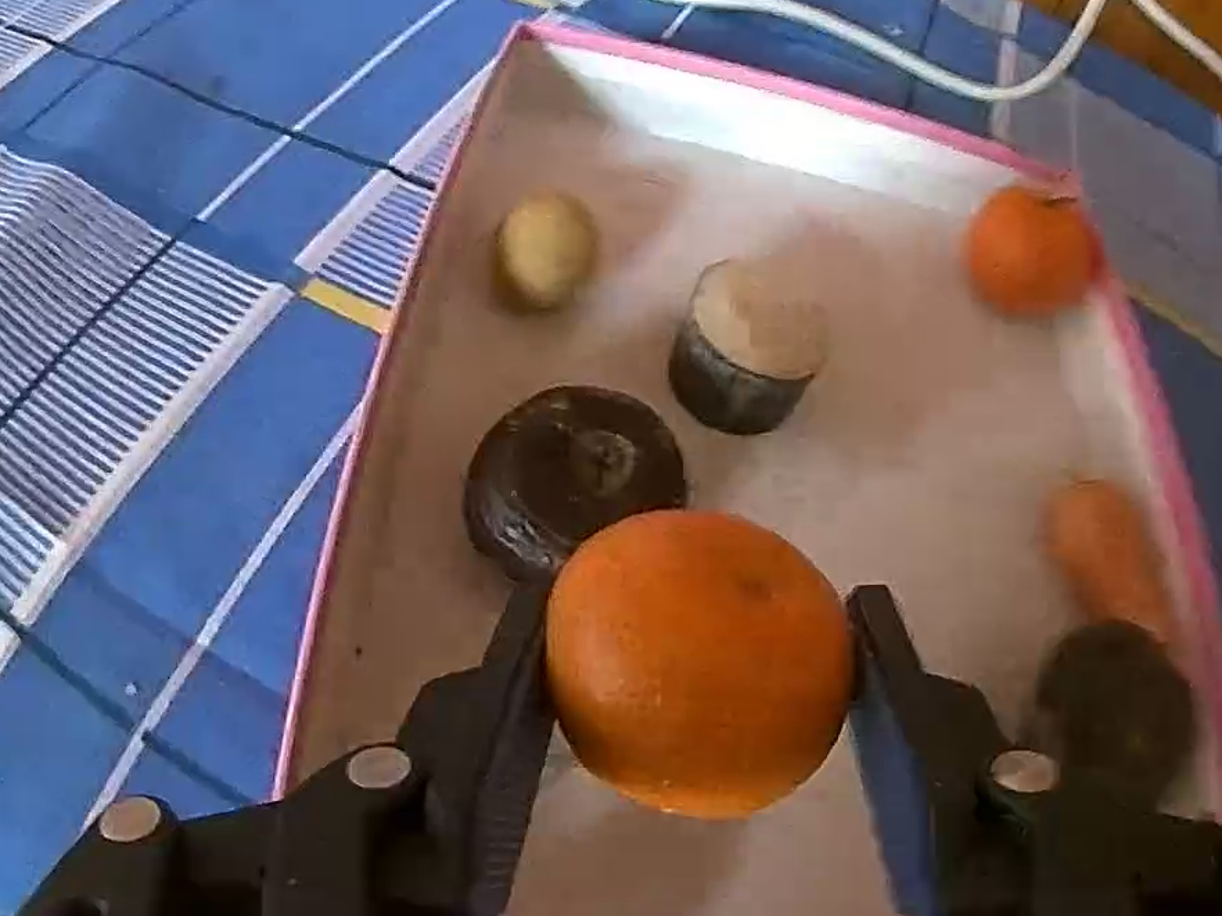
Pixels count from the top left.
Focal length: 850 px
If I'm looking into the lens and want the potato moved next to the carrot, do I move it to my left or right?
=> left
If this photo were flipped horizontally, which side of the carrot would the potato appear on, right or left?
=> right
